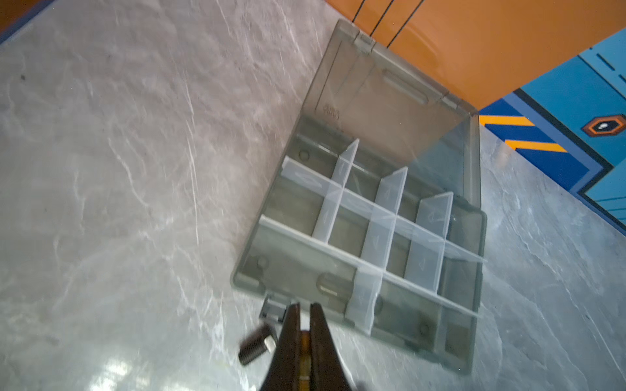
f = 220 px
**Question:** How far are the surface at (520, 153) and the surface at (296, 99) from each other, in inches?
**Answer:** 18.3 in

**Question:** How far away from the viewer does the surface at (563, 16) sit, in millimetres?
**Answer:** 269 mm

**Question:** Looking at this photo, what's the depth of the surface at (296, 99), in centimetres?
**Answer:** 31.9 cm

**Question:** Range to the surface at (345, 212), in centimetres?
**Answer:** 30.2 cm

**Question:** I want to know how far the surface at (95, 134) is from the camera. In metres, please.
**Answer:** 0.241 m

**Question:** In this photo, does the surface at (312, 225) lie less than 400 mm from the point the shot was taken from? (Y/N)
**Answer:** Y

